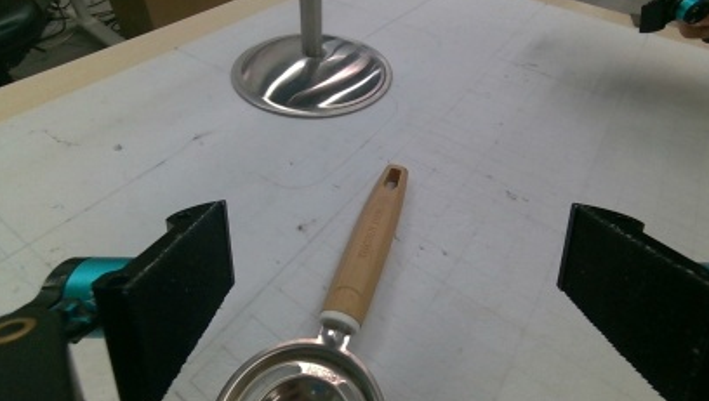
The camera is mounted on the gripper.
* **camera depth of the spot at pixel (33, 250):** 21 cm
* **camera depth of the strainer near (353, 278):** 19 cm
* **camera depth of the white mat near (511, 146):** 30 cm
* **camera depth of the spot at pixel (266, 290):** 20 cm
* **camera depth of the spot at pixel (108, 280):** 6 cm
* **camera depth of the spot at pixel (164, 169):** 26 cm
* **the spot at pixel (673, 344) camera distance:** 6 cm
